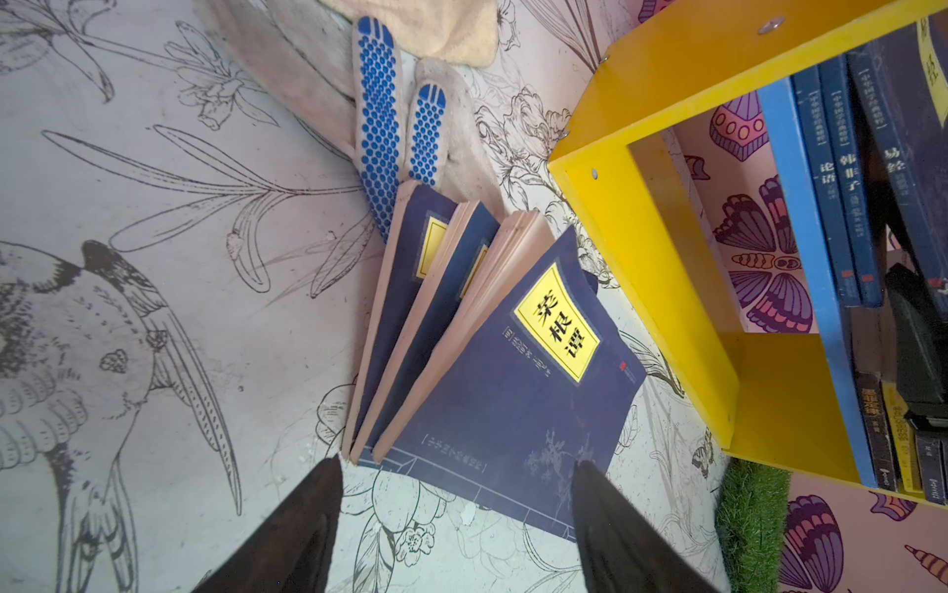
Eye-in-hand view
| depth at the navy book at pixel (525, 410) | 0.190 m |
| depth at the blue book at pixel (808, 91) | 0.174 m |
| wrist cam up-down from the tool axis to the blue book at pixel (808, 91) | 0.096 m up |
| the navy book at pixel (525, 410) lateral offset from jaws | 0.042 m right |
| lateral gap from the fingertips to the blue book at pixel (808, 91) | 0.188 m right |
